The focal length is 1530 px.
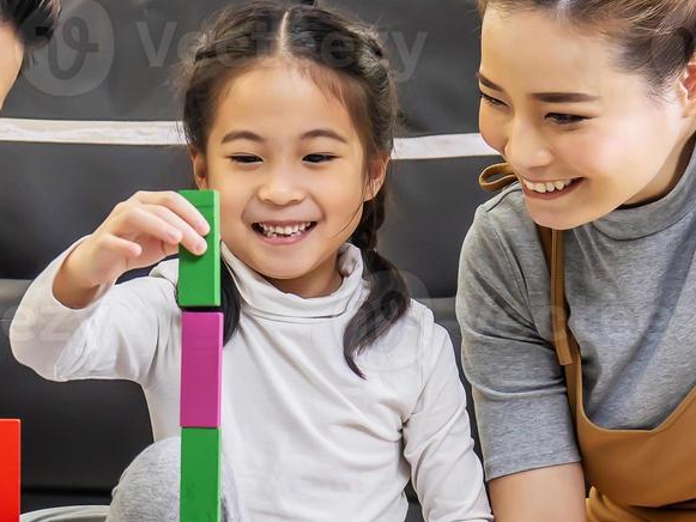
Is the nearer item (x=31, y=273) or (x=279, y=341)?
(x=279, y=341)

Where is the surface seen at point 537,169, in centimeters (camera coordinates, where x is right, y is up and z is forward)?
(14, 7, 118)

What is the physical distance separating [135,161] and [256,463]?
984mm

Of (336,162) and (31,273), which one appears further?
(31,273)

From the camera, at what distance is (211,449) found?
0.91m

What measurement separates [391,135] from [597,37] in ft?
1.07

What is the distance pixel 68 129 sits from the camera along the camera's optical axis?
2.20 metres

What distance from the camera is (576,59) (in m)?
1.15

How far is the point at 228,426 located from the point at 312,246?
0.56ft

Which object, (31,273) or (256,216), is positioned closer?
(256,216)

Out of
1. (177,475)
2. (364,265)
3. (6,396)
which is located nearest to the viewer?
(177,475)

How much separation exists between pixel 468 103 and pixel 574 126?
1.16m

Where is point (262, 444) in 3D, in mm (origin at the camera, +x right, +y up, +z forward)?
(-71, -155, 1276)

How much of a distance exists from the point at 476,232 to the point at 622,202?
0.56ft

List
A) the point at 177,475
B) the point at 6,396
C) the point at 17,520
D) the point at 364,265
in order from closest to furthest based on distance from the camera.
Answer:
1. the point at 17,520
2. the point at 177,475
3. the point at 364,265
4. the point at 6,396

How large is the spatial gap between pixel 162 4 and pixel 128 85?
0.49 feet

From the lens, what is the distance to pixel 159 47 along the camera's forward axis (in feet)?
7.63

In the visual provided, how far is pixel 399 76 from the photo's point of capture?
7.53 feet

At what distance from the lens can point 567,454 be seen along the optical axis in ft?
4.29

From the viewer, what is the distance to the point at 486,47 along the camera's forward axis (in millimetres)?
1196

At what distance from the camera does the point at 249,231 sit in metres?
1.32

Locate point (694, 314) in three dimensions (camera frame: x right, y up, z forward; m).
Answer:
(0.28, -0.04, 1.25)

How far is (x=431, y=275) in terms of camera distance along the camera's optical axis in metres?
2.13
